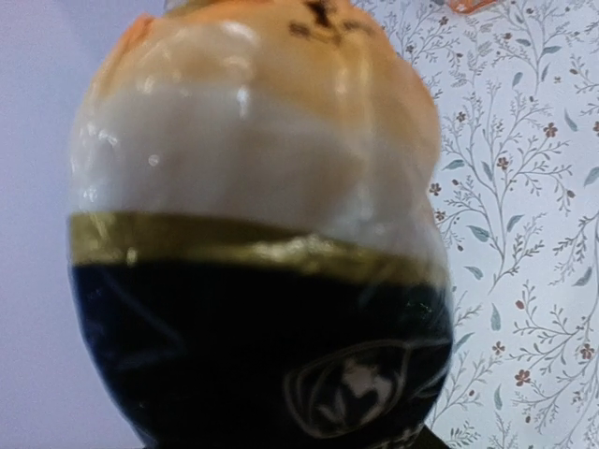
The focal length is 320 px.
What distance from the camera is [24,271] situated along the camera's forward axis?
1.372 ft

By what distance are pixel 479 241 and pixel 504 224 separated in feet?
0.117

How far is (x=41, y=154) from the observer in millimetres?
439

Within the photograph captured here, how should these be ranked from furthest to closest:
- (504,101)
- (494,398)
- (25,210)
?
1. (25,210)
2. (504,101)
3. (494,398)

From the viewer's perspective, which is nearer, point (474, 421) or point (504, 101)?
point (474, 421)

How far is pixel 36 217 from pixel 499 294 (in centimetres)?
70.5

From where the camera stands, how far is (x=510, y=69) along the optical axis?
0.317m

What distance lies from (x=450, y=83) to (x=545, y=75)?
0.451ft

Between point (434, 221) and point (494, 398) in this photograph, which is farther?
point (434, 221)

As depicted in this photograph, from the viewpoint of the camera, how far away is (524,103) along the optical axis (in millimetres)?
302

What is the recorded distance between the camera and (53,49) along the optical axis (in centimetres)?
43.1

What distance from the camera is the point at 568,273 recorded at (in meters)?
0.245

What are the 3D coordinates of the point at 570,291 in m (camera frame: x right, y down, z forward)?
(0.282, 0.073, 0.239)

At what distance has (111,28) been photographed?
50.5cm

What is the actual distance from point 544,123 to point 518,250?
15.1 centimetres

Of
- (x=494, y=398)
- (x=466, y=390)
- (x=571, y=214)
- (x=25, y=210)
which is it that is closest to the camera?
(x=571, y=214)

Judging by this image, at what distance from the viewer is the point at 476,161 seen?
1.136 ft

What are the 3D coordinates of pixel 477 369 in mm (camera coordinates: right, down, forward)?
(207, 170, 298)

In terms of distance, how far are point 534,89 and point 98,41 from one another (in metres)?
0.748

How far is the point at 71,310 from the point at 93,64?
0.475 meters

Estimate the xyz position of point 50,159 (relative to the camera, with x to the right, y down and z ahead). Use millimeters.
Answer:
(-445, -110, 451)

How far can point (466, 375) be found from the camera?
307mm

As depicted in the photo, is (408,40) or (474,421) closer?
(474,421)
